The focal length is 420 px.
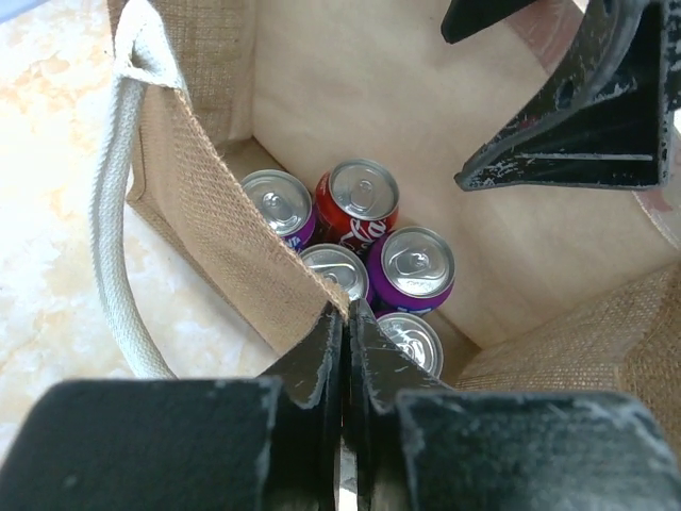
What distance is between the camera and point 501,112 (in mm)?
245

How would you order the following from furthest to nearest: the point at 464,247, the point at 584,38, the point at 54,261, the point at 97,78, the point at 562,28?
the point at 97,78 → the point at 54,261 → the point at 464,247 → the point at 562,28 → the point at 584,38

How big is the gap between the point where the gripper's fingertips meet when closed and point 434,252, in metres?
0.155

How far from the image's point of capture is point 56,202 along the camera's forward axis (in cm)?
38.2

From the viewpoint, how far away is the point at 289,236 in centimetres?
28.1

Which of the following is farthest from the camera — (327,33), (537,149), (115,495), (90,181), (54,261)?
(90,181)

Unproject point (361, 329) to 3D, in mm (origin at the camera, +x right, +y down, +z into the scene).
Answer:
(4, 19, 109)

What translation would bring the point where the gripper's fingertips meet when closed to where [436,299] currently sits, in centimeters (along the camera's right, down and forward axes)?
(6.0, 1.0, 13.2)

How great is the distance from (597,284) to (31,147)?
498 millimetres

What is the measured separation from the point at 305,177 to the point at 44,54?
1.035 ft

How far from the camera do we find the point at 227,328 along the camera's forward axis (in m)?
0.364

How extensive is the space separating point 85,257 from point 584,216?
1.289ft

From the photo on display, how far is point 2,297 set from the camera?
34.5cm

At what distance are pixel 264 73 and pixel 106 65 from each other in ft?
0.752

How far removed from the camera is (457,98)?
25.8 centimetres

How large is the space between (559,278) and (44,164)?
459mm

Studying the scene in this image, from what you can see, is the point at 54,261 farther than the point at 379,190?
Yes

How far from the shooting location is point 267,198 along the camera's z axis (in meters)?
0.288

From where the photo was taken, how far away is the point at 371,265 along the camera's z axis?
0.951 ft

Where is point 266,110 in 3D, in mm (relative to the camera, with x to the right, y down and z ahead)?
(-72, -132, 374)

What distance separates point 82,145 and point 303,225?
27.7 centimetres

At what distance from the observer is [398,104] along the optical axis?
0.943 feet

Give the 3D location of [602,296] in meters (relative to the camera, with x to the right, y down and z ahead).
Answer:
(0.158, 0.025, 0.254)

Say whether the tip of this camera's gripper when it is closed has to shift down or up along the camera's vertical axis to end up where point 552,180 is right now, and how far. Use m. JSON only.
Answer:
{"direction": "up", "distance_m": 0.051}

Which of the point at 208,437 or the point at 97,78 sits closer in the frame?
the point at 208,437

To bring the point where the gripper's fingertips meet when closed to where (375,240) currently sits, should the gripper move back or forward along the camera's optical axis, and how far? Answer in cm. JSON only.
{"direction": "forward", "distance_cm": 15.2}

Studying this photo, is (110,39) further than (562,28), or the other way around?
(110,39)
